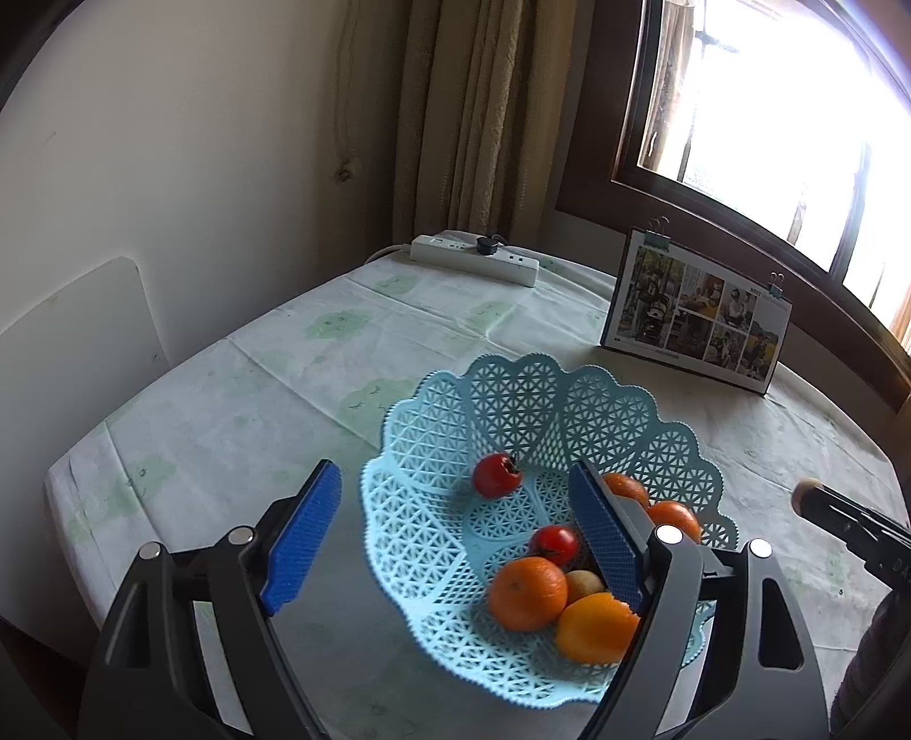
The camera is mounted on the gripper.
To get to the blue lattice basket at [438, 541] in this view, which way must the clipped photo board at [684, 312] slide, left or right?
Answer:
Left.
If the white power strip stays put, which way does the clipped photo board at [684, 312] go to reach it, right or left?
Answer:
Left.
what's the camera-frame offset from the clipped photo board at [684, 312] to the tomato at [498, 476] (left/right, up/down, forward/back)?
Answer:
250 mm to the left, 131 mm down and 154 mm back.
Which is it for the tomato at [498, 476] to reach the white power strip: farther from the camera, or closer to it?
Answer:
Farther.
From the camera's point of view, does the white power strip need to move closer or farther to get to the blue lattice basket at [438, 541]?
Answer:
Closer.
